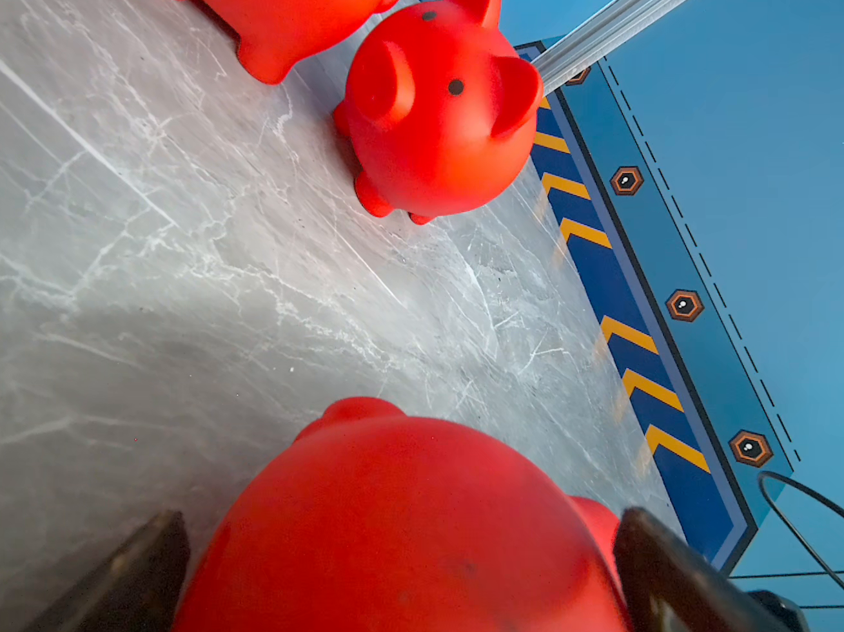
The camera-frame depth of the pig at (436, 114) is 7.7 inches.
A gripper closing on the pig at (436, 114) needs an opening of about 3.6 inches.
